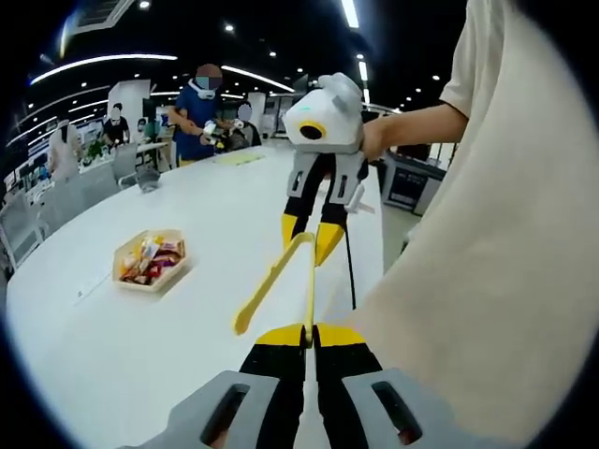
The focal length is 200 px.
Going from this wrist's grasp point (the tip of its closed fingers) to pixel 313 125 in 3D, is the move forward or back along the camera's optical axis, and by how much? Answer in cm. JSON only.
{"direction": "forward", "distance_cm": 4.2}

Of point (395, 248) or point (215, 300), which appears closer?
point (215, 300)

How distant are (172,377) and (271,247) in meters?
0.359

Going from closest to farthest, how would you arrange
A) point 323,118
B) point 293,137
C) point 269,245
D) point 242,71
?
point 323,118, point 293,137, point 269,245, point 242,71

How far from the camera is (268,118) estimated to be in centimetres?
537.0

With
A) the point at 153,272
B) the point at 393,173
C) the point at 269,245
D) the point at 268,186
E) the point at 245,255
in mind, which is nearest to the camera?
the point at 153,272

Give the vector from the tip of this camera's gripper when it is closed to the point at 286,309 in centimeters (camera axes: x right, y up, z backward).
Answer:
(-2.9, -8.6, -20.2)

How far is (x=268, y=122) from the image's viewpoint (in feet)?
17.817

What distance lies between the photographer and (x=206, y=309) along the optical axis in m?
0.295

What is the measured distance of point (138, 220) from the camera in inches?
19.21

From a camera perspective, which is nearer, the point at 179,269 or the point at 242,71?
the point at 179,269

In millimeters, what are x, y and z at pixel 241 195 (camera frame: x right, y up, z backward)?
(-240, 138, -726)

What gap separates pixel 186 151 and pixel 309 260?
1319 mm

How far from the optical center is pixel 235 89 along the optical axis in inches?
181.44

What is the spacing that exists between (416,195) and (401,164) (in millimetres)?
535

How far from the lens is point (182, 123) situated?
1.012 meters

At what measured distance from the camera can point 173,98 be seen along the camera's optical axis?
3.769 m

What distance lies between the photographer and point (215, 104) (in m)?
1.161

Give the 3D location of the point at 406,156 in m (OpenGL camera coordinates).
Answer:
(1.969, 1.435, -3.283)

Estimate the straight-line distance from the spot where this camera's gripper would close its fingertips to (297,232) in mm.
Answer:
109

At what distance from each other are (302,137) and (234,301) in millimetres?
286

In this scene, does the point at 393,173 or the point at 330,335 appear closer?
the point at 330,335

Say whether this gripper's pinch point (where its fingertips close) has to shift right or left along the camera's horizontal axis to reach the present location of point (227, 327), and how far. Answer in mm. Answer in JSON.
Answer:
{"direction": "left", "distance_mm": 120}

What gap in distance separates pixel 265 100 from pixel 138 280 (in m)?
6.346

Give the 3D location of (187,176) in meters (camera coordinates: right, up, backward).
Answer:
(-0.617, 0.288, -0.888)

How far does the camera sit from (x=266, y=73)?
428.9cm

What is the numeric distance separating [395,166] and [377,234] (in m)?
2.541
